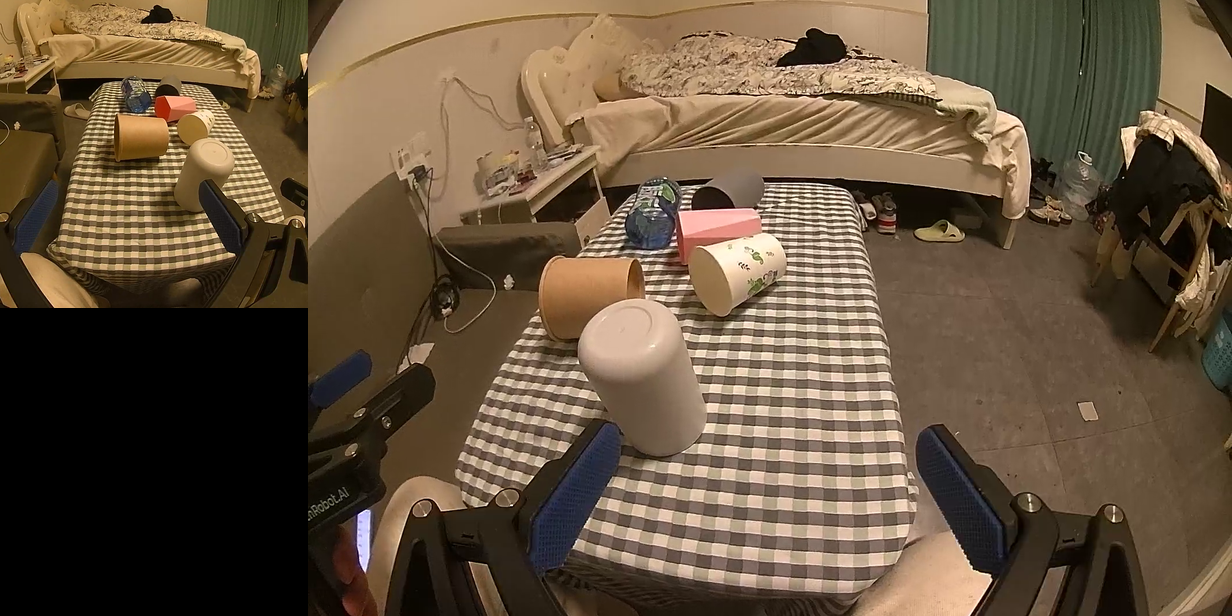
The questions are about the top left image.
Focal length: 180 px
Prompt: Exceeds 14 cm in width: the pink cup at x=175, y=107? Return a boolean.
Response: false

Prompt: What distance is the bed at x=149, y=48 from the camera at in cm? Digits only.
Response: 123.8

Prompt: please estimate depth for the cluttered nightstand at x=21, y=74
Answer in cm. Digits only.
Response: 88.0

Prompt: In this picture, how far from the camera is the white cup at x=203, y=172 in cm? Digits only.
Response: 19.8

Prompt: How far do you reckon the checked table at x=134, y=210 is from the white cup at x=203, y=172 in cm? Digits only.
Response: 11.9

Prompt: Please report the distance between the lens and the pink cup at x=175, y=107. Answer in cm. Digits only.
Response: 39.7

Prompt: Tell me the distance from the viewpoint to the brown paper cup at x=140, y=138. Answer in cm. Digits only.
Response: 28.8

